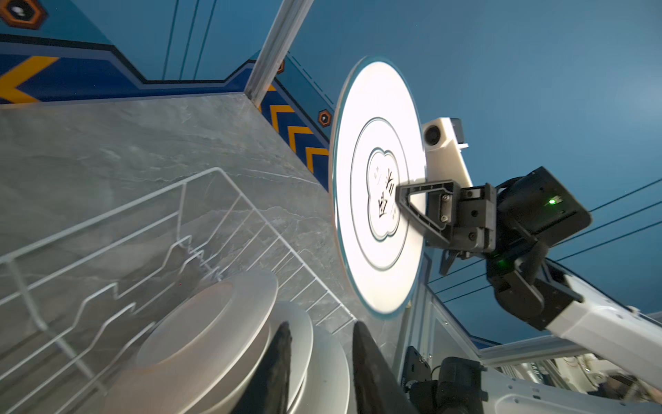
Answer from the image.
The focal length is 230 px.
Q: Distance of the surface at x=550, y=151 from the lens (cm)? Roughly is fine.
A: The camera is 47 centimetres from the surface at x=550, y=151.
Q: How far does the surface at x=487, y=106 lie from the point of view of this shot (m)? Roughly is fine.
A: That's 0.49 metres.
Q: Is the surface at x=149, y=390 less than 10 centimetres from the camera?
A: No.
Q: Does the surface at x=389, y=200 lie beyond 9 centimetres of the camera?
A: Yes.
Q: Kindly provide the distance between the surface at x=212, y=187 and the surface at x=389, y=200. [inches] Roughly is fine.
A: Around 14 inches, point to point.
